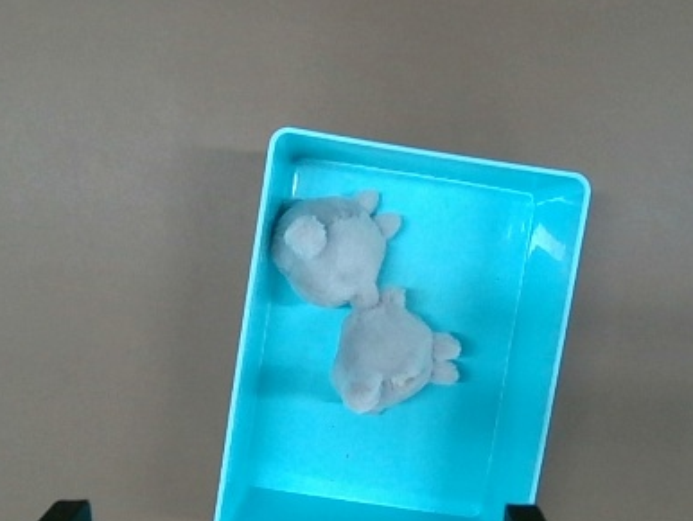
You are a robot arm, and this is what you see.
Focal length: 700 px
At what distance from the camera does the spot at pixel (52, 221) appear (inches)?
24.0
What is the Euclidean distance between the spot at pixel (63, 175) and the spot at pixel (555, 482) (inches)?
20.6
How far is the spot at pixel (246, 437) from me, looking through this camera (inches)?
23.5
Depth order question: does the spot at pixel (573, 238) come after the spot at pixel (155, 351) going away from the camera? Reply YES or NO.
NO.
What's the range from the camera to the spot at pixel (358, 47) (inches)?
24.1
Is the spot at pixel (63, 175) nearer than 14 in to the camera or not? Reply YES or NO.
NO.
